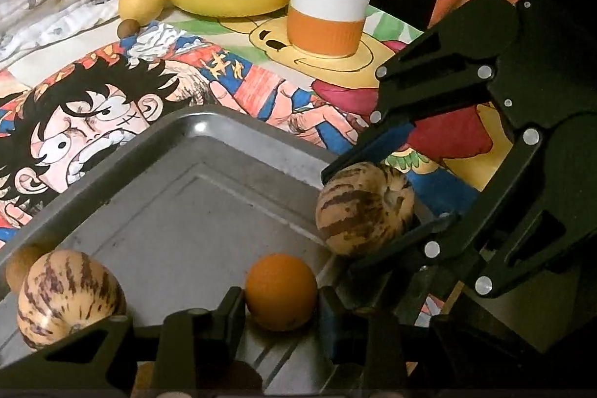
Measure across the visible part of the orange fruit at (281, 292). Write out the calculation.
True size ≈ 3.5 cm
Opposite edges: (281, 254), (281, 331)
Size in the image = 331 − 254 = 77 px
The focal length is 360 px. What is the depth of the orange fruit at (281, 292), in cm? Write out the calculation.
Distance = focal length × true size ÷ size in the image = 360 × 3.5 ÷ 77 = 16.4 cm
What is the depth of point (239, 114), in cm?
25.2
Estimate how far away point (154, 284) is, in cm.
18.1
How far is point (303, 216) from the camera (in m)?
0.215
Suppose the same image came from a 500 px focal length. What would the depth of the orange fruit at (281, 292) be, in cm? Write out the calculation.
Distance = focal length × true size ÷ size in the image = 500 × 3.5 ÷ 77 = 22.7 cm
